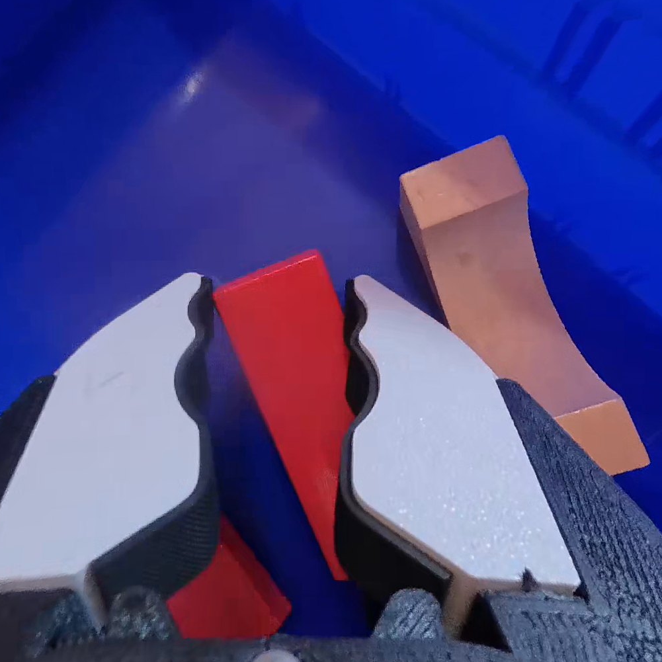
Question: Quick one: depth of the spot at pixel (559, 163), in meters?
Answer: Around 0.147 m.

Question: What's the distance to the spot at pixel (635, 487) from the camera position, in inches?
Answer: Around 6.1 in.

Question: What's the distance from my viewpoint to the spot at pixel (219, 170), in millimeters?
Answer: Around 190 mm.

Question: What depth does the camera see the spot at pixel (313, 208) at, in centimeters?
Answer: Around 18.5 cm.

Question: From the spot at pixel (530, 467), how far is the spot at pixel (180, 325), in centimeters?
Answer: Around 6.7 cm.

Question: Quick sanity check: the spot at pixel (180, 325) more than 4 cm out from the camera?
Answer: Yes.

